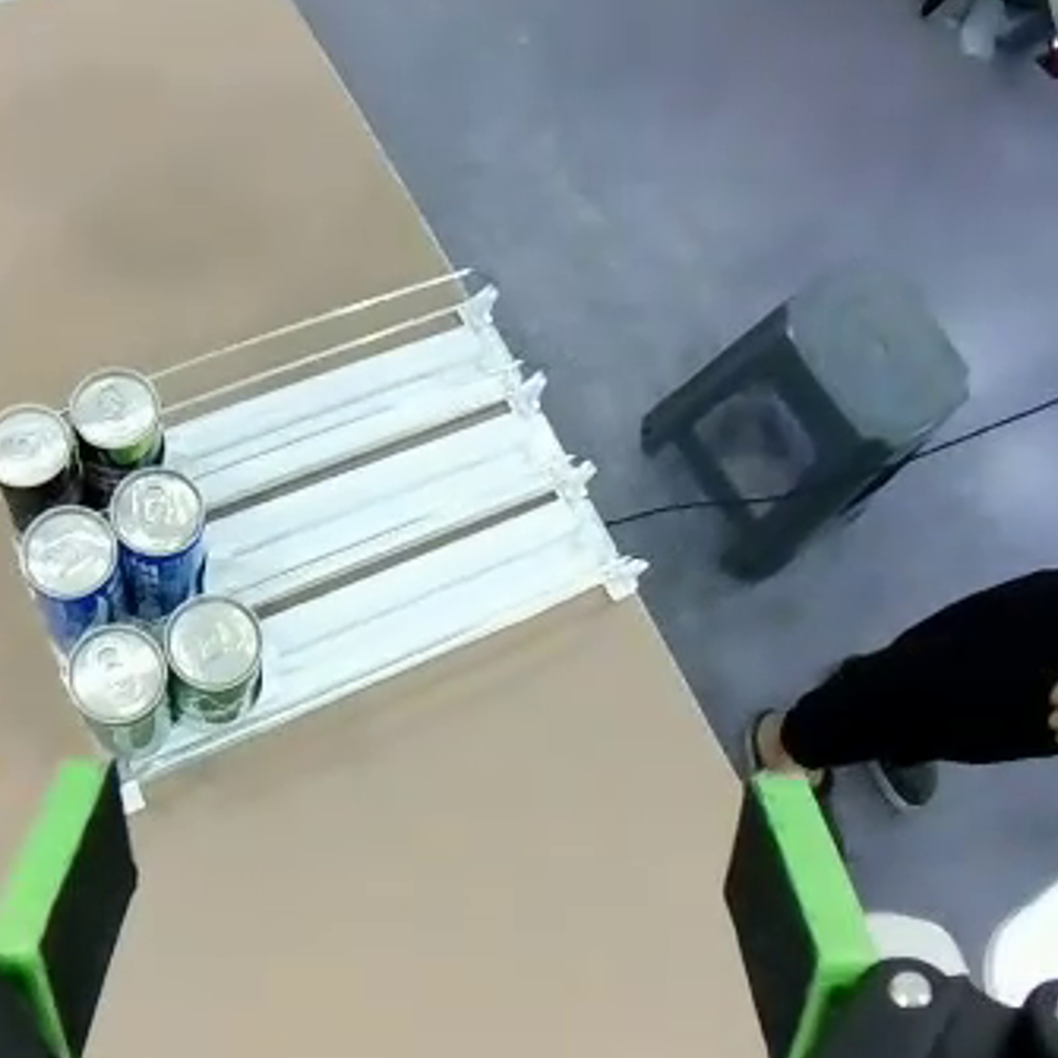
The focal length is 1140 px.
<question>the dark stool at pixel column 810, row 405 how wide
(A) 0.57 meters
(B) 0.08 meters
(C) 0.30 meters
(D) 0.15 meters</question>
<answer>(C) 0.30 meters</answer>
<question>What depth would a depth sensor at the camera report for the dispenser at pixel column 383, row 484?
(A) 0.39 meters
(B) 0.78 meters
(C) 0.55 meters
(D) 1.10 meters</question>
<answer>(B) 0.78 meters</answer>
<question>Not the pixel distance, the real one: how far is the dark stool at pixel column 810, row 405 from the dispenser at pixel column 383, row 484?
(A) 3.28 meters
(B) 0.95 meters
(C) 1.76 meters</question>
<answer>(B) 0.95 meters</answer>
